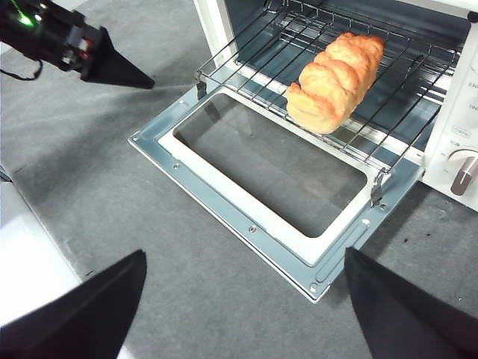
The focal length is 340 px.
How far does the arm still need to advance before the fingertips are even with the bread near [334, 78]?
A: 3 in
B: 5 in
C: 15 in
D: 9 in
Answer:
D
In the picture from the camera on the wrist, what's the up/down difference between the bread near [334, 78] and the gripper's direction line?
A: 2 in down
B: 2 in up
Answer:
B
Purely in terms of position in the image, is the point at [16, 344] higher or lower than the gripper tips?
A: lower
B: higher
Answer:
A
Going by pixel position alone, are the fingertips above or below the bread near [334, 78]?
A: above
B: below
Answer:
B
